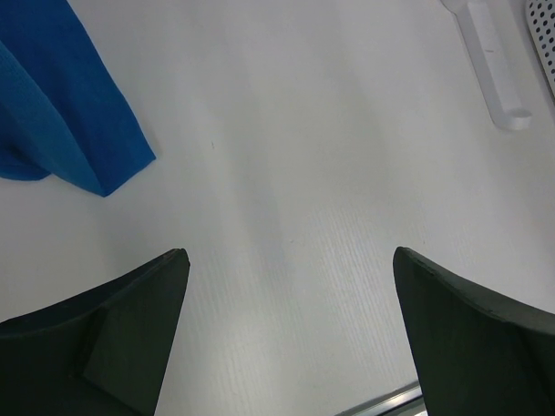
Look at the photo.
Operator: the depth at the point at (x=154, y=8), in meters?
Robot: 0.351m.
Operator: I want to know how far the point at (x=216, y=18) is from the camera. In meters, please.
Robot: 0.362m.
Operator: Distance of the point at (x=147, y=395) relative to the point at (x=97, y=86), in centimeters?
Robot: 29.5cm.
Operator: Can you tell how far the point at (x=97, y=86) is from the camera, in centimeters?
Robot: 32.1cm.
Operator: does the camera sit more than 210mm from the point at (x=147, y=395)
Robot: No.
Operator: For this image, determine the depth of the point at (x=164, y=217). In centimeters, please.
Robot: 32.1cm.
